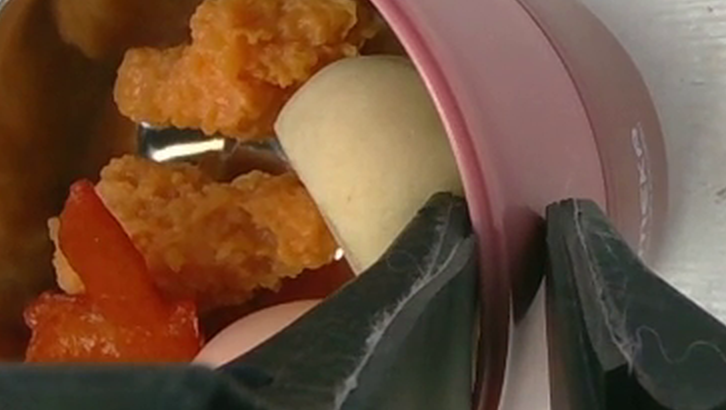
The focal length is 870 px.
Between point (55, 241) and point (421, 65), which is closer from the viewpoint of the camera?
point (421, 65)

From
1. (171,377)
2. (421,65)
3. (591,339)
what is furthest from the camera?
(421,65)

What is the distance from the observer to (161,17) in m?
0.21

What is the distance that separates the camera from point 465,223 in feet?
0.42

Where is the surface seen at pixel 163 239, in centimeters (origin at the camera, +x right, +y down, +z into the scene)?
(-4.1, 0.7, 19.7)

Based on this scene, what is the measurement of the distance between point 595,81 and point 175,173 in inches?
3.87

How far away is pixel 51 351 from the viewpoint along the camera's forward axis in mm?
212

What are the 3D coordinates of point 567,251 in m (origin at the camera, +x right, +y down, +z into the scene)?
(0.026, 0.006, 0.111)

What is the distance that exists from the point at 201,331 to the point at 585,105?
0.310 ft

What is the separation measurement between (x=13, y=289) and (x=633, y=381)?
0.582 feet

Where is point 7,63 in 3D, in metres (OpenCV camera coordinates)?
(-0.077, -0.032, 0.206)

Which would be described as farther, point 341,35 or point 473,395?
point 341,35

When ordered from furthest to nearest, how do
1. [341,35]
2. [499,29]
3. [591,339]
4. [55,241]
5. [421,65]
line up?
[55,241] > [341,35] > [499,29] > [421,65] > [591,339]

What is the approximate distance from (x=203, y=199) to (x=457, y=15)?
2.95 inches

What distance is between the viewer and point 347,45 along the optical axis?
181 mm

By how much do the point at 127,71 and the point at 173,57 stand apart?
0.034ft

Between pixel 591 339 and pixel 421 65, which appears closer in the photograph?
pixel 591 339

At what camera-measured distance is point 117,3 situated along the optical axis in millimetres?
206

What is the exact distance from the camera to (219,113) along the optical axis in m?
0.19

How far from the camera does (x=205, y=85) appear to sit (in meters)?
0.19

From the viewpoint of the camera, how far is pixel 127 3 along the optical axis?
0.676 ft

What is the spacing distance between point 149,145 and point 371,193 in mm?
72

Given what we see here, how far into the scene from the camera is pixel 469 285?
0.385ft
